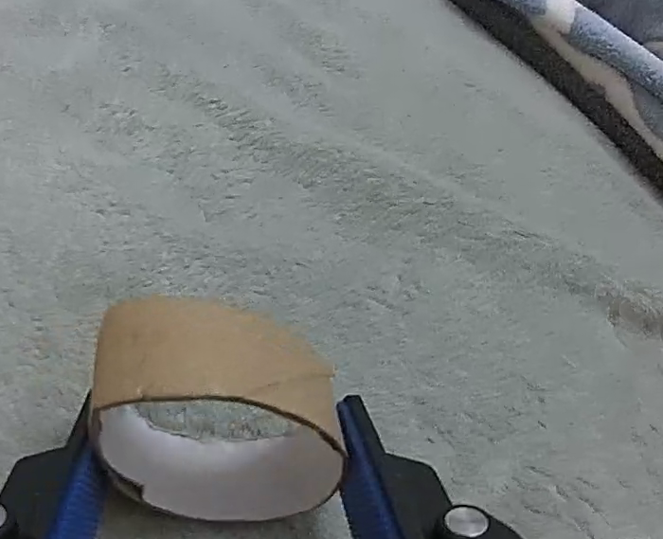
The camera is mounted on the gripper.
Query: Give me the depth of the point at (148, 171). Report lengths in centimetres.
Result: 17.7 centimetres.
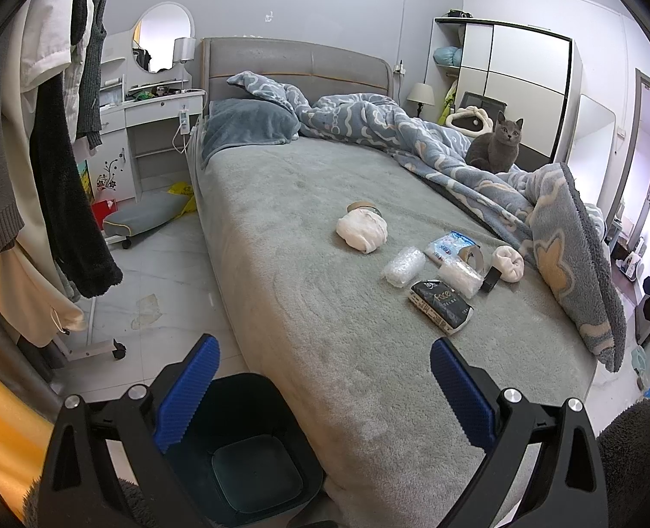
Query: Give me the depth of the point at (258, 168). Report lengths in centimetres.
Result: 66.1 centimetres.
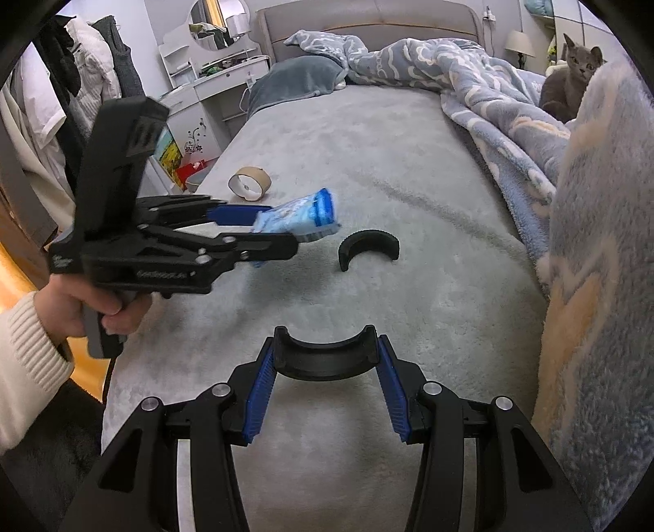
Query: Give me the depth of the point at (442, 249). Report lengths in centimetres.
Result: 20.1 centimetres.
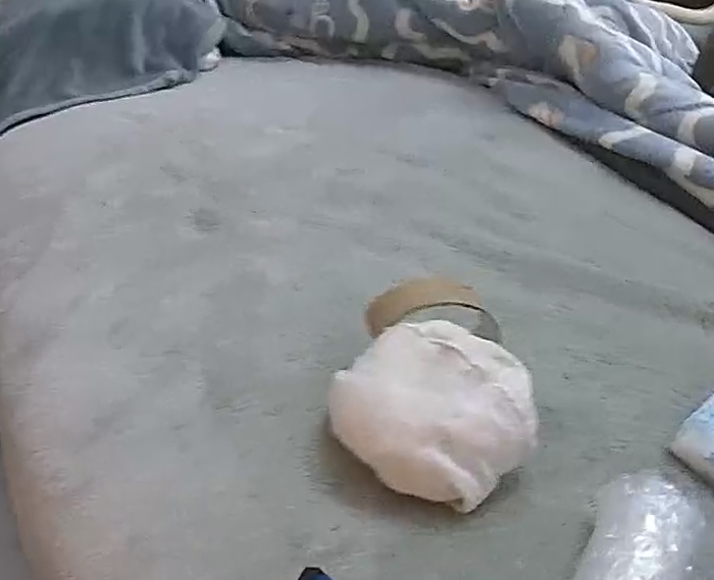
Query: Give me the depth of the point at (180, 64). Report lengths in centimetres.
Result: 85.8 centimetres.
